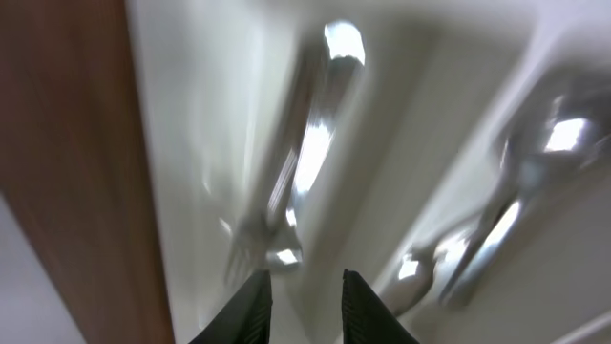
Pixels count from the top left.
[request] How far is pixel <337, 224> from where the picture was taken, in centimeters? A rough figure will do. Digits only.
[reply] 20
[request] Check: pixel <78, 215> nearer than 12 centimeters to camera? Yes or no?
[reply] no
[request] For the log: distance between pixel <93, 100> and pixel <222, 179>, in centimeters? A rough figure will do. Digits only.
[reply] 9
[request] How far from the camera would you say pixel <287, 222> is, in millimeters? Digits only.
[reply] 209
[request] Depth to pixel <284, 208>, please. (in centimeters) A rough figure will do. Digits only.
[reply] 20
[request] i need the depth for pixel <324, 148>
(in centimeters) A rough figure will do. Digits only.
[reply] 17
